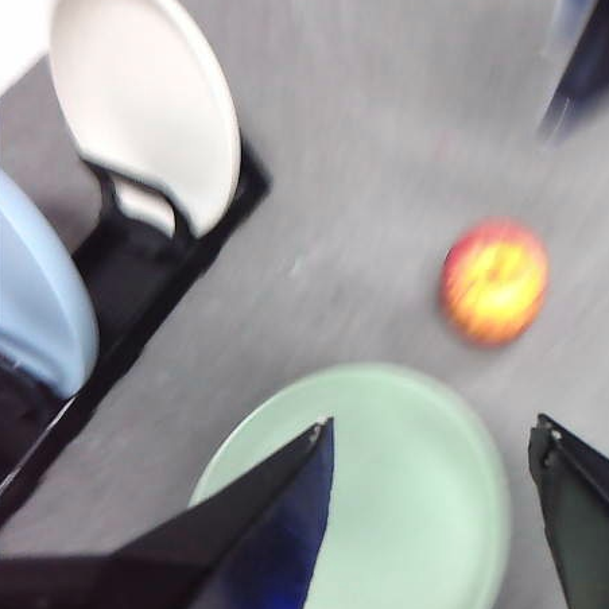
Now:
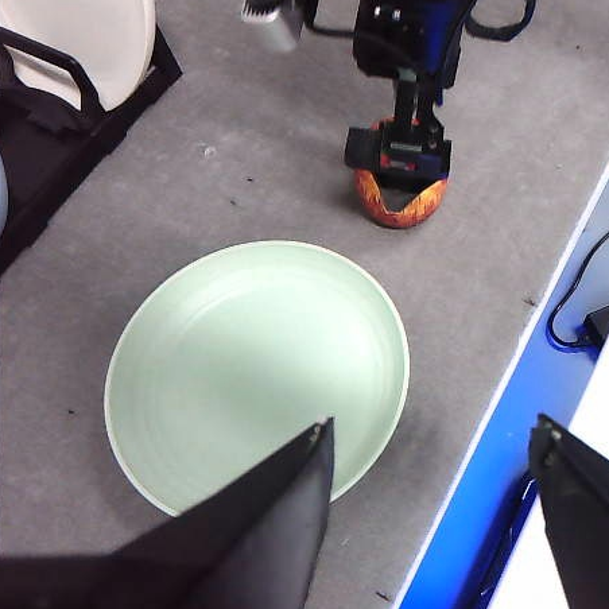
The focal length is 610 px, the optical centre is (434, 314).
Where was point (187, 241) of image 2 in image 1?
[274, 365]
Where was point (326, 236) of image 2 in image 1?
[416, 354]
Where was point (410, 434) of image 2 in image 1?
[516, 595]
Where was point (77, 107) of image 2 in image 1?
[170, 236]
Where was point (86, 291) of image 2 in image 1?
[176, 422]
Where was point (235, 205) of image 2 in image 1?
[322, 323]
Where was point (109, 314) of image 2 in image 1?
[197, 447]
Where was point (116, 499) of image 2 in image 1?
out of view
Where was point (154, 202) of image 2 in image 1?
[243, 323]
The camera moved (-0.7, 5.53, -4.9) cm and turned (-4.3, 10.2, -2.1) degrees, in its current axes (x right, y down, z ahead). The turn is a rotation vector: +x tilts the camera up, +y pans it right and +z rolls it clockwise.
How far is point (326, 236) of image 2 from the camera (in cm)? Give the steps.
Same point in image 1: (416, 354)
Lens distortion: small
Without the rotation = (416, 354) rotated by (4.3, -10.2, 2.1) degrees = (305, 306)
Disparity in y = 306 - 236 = 70 px
Pixels from centre = 306 - 314 = -8 px
Depth = (focal length * move down - pixels from centre * move ahead) / disparity = (610 * 5.53 - (-8) * (-4.9)) / 70 = (3373.3 - 39.2) / 70 = 3334.1 / 70 = 47.6 cm
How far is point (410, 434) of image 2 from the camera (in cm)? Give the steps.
Same point in image 1: (516, 595)
Lens distortion: small
Without the rotation = (516, 595) rotated by (4.3, -10.2, 2.1) degrees = (397, 540)
Disparity in y = 540 - 434 = 106 px
Pixels from centre = 540 - 314 = 226 px
Depth = (focal length * move down - pixels from centre * move ahead) / disparity = (610 * 5.53 - 226 * (-4.9)) / 106 = (3373.3 - (-1107.4)) / 106 = 4480.7 / 106 = 42.3 cm
